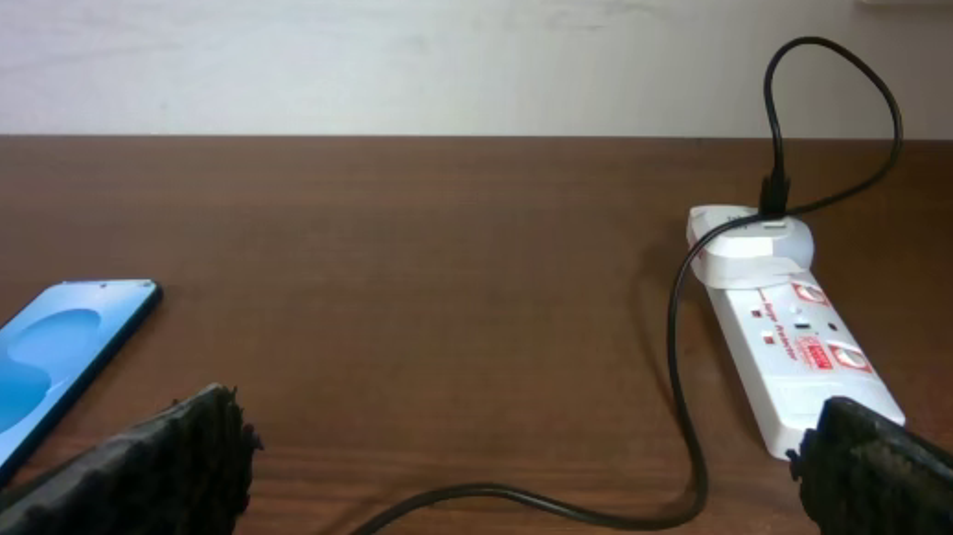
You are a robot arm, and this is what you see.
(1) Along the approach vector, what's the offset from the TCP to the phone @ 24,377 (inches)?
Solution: 6.9
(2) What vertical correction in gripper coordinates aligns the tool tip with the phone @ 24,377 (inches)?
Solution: 5.7 down
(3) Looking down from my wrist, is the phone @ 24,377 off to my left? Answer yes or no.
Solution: Yes
